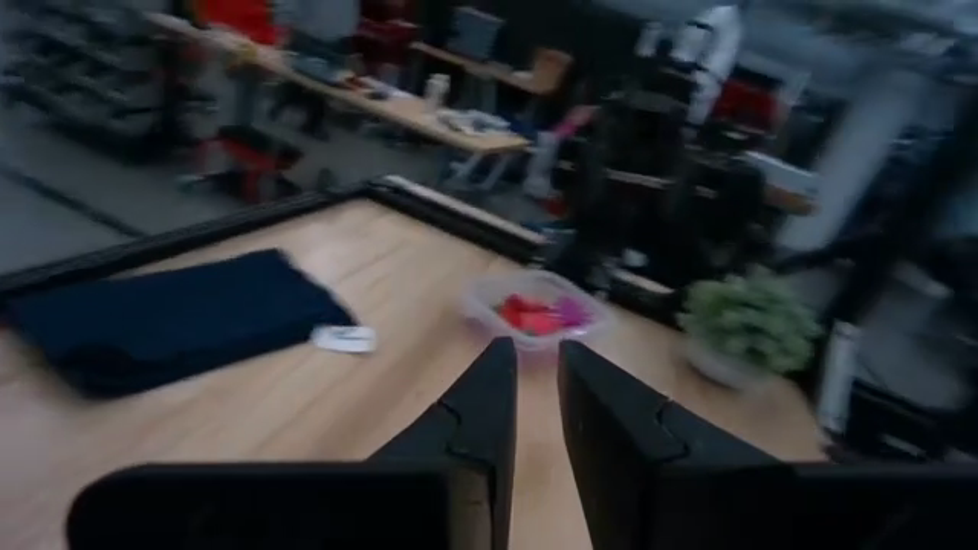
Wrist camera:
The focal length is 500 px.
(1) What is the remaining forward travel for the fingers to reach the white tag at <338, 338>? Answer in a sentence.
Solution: The approach-axis offset between the TCP and the white tag at <338, 338> is 12.5 inches.
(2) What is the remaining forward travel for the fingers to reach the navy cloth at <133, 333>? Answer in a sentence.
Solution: The approach-axis offset between the TCP and the navy cloth is 9.0 inches.
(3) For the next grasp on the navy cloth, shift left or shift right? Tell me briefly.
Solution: The navy cloth is positioned to the gripper's left.
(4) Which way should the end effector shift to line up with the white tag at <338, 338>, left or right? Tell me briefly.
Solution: The white tag at <338, 338> lies to the gripper's left.
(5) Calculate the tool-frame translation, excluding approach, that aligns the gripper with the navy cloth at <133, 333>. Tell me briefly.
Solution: Go 10.9 inches to the left and 4.2 inches down.
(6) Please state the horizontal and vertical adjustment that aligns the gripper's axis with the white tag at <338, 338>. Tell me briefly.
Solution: You'd move 6.1 inches to the left and 6.0 inches down.
